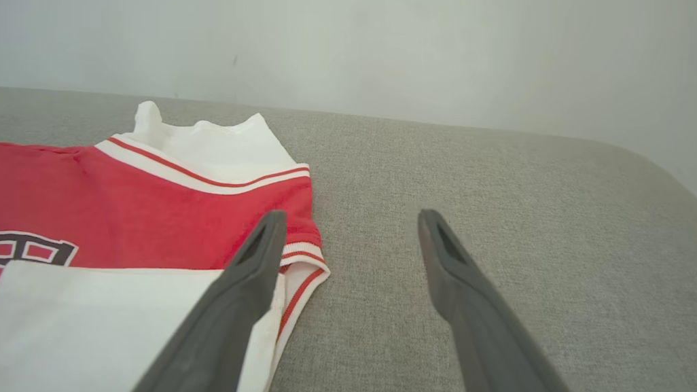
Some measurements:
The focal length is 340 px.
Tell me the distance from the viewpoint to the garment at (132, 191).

That's 22 cm.

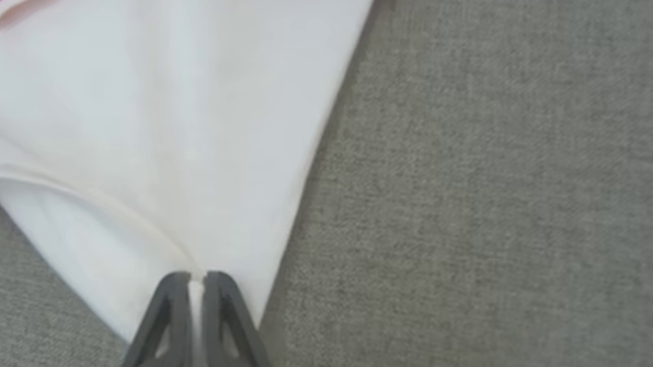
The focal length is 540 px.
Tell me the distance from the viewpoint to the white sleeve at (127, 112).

That's 12 cm.

